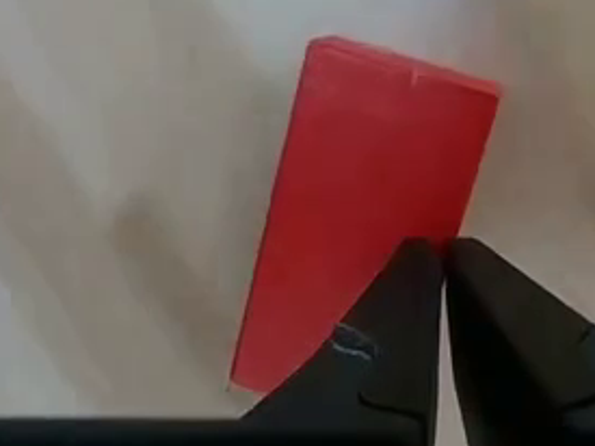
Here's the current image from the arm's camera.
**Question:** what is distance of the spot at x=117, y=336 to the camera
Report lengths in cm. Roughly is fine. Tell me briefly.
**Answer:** The z-distance from the camera to the spot at x=117, y=336 is 14 centimeters.

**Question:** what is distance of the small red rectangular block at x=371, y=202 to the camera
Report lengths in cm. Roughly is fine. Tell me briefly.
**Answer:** The z-distance from the camera to the small red rectangular block at x=371, y=202 is 11 centimeters.

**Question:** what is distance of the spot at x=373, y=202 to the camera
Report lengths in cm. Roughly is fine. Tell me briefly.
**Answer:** The z-distance from the camera to the spot at x=373, y=202 is 11 centimeters.

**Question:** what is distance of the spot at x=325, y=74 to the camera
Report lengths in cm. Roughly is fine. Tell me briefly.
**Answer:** The z-distance from the camera to the spot at x=325, y=74 is 10 centimeters.

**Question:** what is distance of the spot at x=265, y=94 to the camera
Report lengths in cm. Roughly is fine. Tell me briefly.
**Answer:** The z-distance from the camera to the spot at x=265, y=94 is 12 centimeters.

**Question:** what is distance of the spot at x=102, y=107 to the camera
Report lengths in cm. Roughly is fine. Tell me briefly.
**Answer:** The z-distance from the camera to the spot at x=102, y=107 is 13 centimeters.

